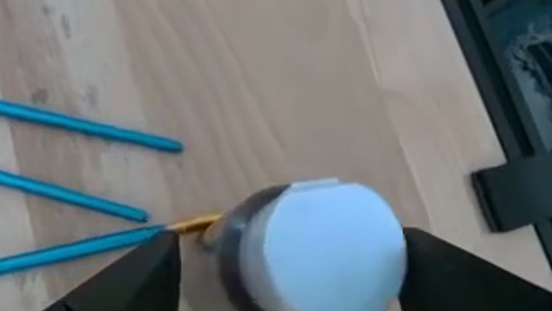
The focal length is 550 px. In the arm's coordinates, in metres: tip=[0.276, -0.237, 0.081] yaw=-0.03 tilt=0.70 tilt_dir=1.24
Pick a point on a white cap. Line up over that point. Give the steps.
White cap: pixel (316, 256)
Spot straight below the gripper: (282, 246)
Offset right in the picture: about 0.001 m
Offset up in the picture: about -0.004 m
Picture right, in the arm's axes = (cos(yaw), sin(yaw)) = (cos(-0.03), sin(-0.03)) = (1.000, -0.030)
Picture up, in the arm's axes = (-sin(yaw), cos(yaw)) = (0.030, 1.000)
Move = offset right * picture right + offset up * picture up = 0.001 * (1.000, -0.030) + (-0.004) * (0.030, 1.000) = (0.001, -0.004) m
New position = tip + move = (0.276, -0.237) + (0.001, -0.004) = (0.277, -0.241) m
Distance to move = sqrt(0.001^2 + (-0.004)^2) = 0.004 m
Lined up already (within 0.02 m)? 0.004 < 0.02, so yes
